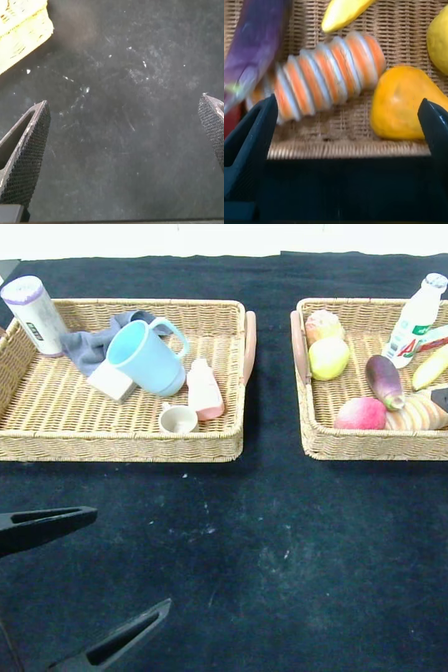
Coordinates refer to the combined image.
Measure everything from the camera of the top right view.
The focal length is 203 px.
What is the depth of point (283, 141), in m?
0.224
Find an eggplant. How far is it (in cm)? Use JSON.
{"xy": [253, 50], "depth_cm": 15.5}
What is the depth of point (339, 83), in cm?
19.6
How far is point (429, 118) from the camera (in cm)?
11.7
